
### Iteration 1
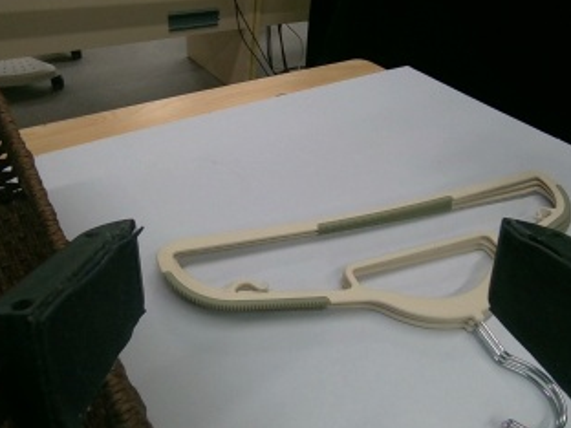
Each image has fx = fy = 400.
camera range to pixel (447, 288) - 327 millimetres
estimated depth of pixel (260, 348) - 264 millimetres
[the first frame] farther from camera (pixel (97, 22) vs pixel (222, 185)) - pixel (97, 22)
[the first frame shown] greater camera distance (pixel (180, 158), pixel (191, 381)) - pixel (180, 158)

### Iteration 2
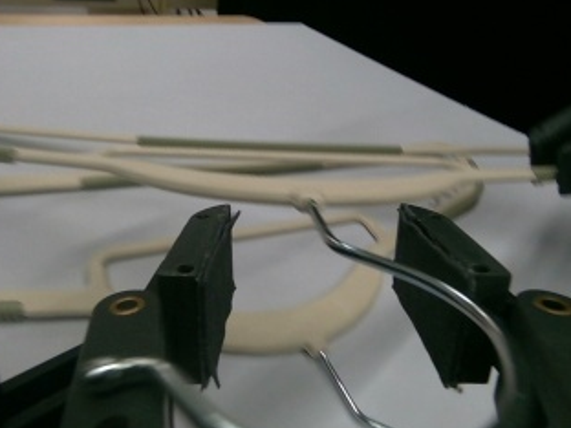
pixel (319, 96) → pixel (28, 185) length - 264 millimetres

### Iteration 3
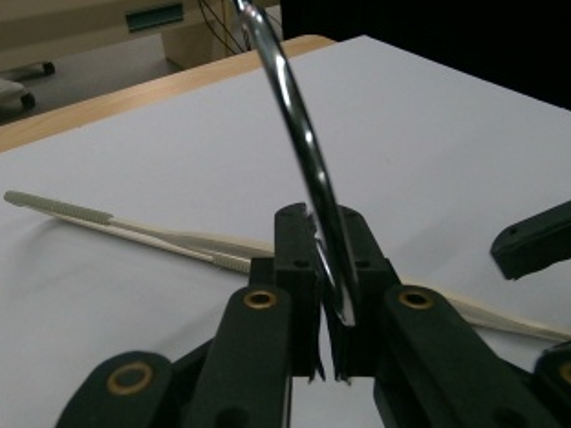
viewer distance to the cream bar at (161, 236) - 260 millimetres
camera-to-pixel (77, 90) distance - 1694 millimetres
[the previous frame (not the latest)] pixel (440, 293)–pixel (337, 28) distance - 1048 millimetres
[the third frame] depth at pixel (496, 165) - 332 millimetres
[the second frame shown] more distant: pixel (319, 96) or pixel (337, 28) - pixel (337, 28)
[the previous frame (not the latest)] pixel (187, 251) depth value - 80 millimetres
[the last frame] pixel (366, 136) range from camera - 362 millimetres
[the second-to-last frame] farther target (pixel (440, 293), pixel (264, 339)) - pixel (264, 339)
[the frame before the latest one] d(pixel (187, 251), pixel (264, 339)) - 86 millimetres
